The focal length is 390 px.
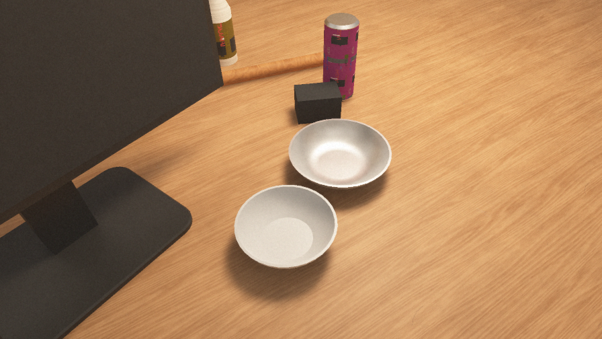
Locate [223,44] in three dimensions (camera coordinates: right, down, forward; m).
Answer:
(-0.144, -0.232, 0.733)

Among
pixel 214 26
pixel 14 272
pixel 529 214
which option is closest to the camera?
pixel 14 272

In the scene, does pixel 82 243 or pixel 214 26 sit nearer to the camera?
pixel 82 243

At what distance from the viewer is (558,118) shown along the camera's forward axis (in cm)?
62.7

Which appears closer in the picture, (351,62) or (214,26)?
(351,62)

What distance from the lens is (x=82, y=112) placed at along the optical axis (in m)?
0.394

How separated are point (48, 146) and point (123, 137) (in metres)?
0.079

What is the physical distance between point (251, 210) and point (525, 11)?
83.9cm

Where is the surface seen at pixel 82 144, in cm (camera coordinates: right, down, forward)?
(-22.6, -2.6, 40.7)

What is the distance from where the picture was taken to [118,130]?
436 mm

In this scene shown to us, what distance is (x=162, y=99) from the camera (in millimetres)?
466

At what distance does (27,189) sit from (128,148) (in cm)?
21.9

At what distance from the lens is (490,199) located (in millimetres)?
509

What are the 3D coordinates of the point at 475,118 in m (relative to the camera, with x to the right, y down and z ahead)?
(0.279, -0.081, 0.631)

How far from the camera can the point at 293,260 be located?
44.3 centimetres

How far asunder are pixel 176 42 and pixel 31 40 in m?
0.149

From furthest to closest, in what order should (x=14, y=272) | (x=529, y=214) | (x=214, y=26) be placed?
(x=214, y=26)
(x=529, y=214)
(x=14, y=272)

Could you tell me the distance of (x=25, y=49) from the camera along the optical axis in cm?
33.0

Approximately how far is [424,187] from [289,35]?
48.9cm

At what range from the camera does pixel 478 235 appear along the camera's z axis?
0.469m

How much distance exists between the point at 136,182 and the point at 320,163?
25.2 centimetres

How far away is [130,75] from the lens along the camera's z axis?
41.9 cm
